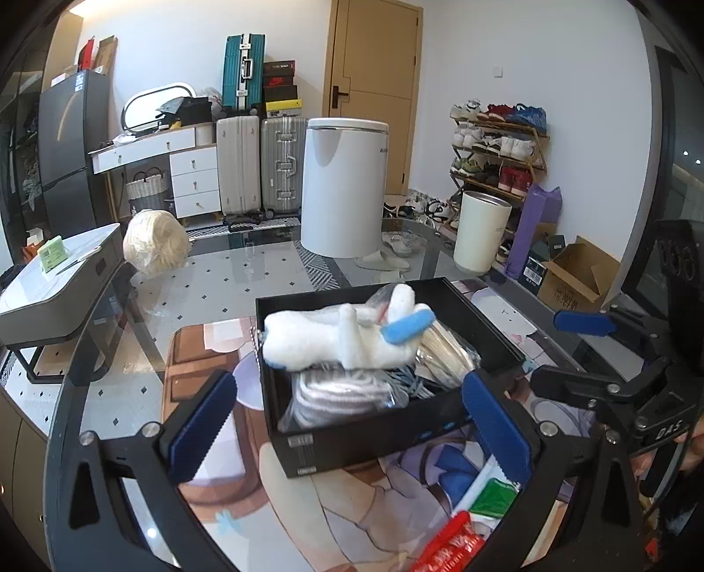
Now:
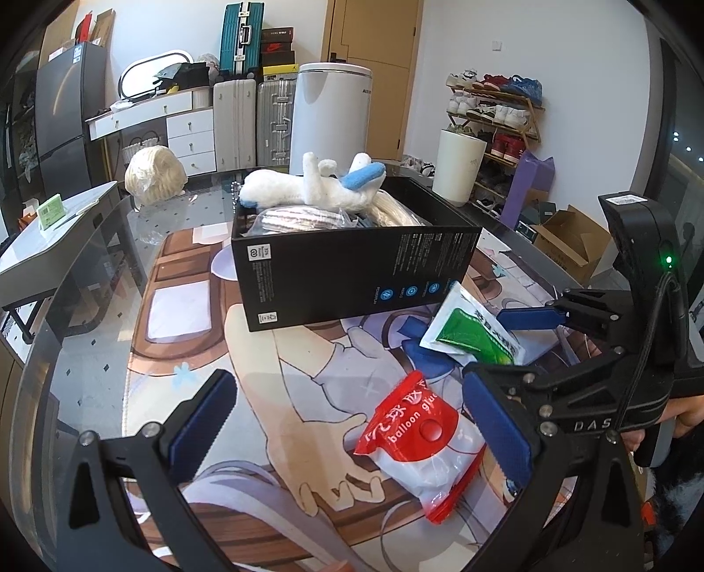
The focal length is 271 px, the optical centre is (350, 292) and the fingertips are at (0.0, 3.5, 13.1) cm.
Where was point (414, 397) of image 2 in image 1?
[460, 542]
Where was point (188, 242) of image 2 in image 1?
[199, 346]
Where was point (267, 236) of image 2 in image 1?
[309, 428]
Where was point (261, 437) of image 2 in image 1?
out of view
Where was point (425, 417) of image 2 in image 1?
[468, 557]
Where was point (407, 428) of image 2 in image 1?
[451, 567]
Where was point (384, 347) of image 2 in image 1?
[422, 485]
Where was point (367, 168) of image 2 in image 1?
[413, 319]
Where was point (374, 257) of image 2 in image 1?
[416, 418]
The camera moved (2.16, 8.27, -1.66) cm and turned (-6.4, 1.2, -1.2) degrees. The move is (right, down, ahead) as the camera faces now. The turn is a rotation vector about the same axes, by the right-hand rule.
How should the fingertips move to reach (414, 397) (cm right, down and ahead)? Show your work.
Same point in image 1: (460, 542)
Lens distortion: too large to triangulate
Depth: about 12.9 cm
Right of the camera: about 3.3 cm
Down from the camera: about 5.4 cm
Offset = (right, down, depth) - fingertips = (3.3, 5.4, 12.9) - (0.0, 3.5, 13.1) = (3.3, 1.9, -0.2) cm
Between the fingers? maybe
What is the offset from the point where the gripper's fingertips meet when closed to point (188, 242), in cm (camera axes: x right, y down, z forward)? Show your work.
Same point in image 1: (199, 346)
Lens distortion: too large to triangulate
Depth: about 26.6 cm
Right of the camera: about -18.6 cm
Down from the camera: about -5.7 cm
Offset = (right, down, depth) - fingertips = (-18.6, -5.7, 26.6) - (0.0, 3.5, 13.1) = (-18.6, -9.2, 13.5) cm
Between the fingers? no
